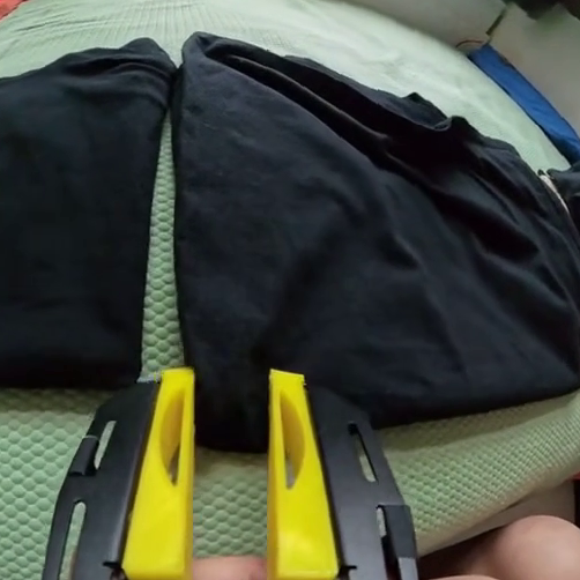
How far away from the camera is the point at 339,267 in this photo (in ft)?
0.722

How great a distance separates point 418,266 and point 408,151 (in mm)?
134

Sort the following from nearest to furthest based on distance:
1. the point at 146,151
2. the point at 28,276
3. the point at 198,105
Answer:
the point at 28,276, the point at 146,151, the point at 198,105

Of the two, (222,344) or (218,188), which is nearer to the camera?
(222,344)

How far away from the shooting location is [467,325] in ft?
0.782

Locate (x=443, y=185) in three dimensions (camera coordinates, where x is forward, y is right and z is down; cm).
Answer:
(30.7, 14.9, -10.9)

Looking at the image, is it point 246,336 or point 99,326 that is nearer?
point 99,326

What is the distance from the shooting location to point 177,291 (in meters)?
0.170

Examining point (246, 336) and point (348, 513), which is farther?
point (246, 336)

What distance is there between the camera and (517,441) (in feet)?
0.727

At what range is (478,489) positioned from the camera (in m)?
0.193

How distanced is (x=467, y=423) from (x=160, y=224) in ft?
0.820

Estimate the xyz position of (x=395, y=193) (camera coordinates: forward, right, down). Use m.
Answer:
(0.282, 0.092, -0.087)

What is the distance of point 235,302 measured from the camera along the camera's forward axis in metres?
0.174

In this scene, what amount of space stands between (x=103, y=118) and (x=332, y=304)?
201 mm

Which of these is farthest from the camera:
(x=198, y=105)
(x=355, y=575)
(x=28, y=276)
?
(x=198, y=105)

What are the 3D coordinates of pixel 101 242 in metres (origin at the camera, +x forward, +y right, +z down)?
(0.160, -0.100, -0.032)

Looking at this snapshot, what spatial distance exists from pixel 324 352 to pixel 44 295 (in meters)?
0.156

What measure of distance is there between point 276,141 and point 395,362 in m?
0.182

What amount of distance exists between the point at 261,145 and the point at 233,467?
222 mm

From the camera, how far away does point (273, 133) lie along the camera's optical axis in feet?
0.820

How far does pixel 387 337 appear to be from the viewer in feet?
0.680

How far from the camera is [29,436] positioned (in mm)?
114
